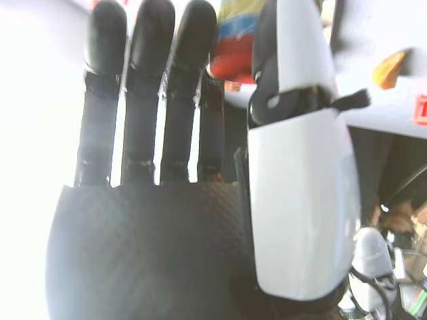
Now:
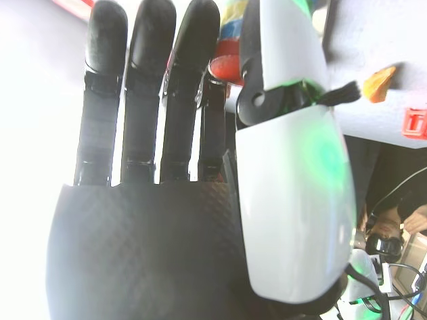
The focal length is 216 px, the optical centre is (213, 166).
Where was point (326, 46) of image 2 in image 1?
[335, 34]
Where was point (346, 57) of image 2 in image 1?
[355, 45]
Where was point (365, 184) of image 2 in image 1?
[376, 177]
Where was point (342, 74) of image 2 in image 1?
[351, 62]
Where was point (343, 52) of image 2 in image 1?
[352, 40]
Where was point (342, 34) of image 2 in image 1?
[351, 22]
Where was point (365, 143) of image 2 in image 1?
[376, 135]
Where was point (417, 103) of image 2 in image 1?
out of view
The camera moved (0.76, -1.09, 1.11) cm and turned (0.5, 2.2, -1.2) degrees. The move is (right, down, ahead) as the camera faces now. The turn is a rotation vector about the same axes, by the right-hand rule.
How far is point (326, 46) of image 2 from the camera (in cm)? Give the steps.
Match in image 1: (335, 34)
Lens distortion: too large to triangulate
Depth by eye ≈ 20.3 cm
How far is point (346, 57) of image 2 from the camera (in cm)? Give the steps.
Match in image 1: (355, 45)
Lens distortion: too large to triangulate
Depth by eye ≈ 21.5 cm
